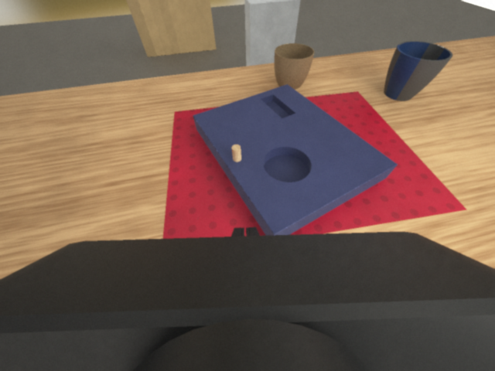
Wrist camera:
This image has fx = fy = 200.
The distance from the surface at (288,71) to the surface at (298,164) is 18.6 centimeters.
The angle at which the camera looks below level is 54°.
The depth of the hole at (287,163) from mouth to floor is 1.4 centimeters.
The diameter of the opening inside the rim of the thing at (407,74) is 6.7 centimeters.
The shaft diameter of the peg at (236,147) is 1.0 centimeters.
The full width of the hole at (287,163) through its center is 5.4 centimeters.
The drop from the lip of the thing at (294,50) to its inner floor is 5.2 centimeters.
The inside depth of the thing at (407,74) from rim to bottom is 6.0 centimeters.
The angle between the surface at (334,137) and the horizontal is 0°.
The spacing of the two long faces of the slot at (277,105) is 2.4 centimeters.
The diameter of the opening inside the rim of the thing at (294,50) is 6.3 centimeters.
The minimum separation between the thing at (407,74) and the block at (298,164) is 14.1 centimeters.
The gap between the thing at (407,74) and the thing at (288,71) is 12.0 centimeters.
